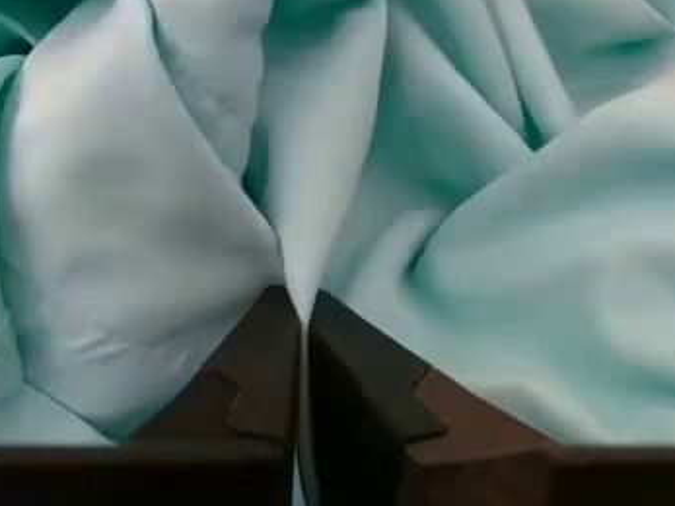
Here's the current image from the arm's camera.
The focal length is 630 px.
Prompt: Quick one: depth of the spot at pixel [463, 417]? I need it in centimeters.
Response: about 6.6 cm

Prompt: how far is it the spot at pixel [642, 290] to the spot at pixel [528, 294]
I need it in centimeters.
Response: about 2.6 cm

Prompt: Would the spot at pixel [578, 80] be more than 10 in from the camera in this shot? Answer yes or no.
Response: no

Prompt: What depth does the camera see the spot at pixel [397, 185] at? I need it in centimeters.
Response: about 15.0 cm

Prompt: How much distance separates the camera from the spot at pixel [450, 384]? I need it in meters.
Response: about 0.074 m

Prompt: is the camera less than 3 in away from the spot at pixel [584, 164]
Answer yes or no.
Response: no

